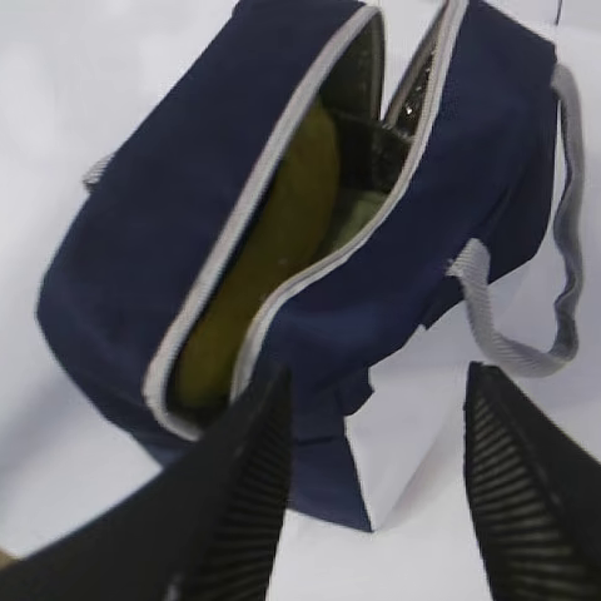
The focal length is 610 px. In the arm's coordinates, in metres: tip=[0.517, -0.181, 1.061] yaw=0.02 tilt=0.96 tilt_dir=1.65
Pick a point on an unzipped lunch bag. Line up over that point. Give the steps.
Unzipped lunch bag: pixel (354, 263)
Where the gripper would land: (407, 556)
Gap right in the picture ≈ -0.014 m
Gap up in the picture ≈ 0.090 m
Picture right, in the arm's axes = (cos(yaw), sin(yaw)) = (cos(0.02), sin(0.02)) = (1.000, 0.020)
Picture up, in the arm's axes = (-sin(yaw), cos(yaw)) = (-0.020, 1.000)
Move = gap right × picture right + gap up × picture up = -0.014 × (1.000, 0.020) + 0.090 × (-0.020, 1.000) = (-0.016, 0.090) m
Goal = tip + move = (0.517, -0.181) + (-0.016, 0.090) = (0.501, -0.091) m
Length of the move = √((-0.016)² + 0.090²) = 0.091 m
Lined up already (within 0.02 m)? 0.091 ≥ 0.02, so no
